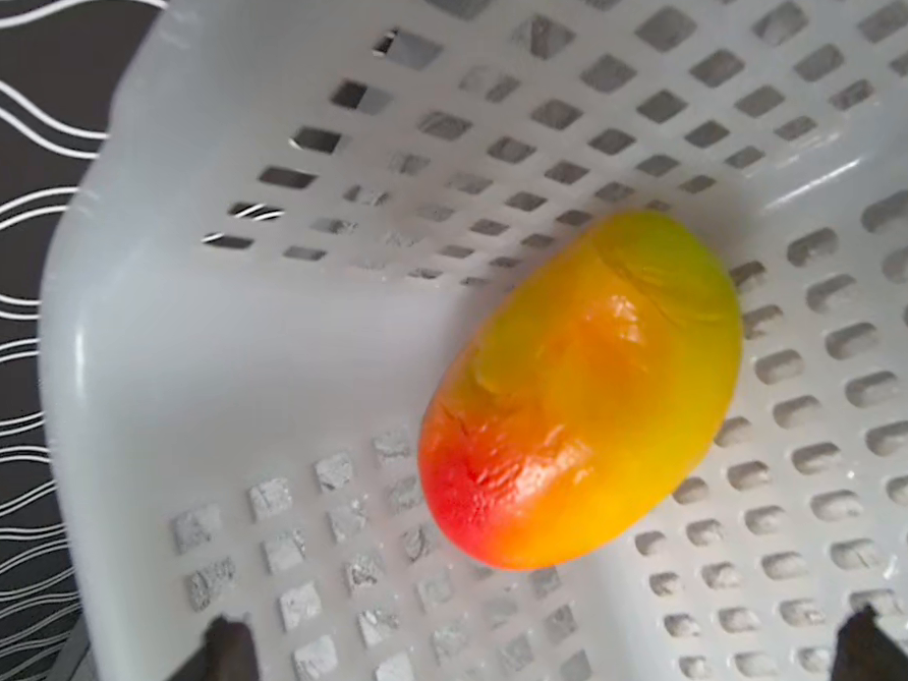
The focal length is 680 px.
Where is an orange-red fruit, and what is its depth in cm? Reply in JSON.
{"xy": [582, 396], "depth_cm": 12.1}
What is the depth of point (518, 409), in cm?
12.6
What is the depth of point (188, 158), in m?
0.098
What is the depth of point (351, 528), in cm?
14.7
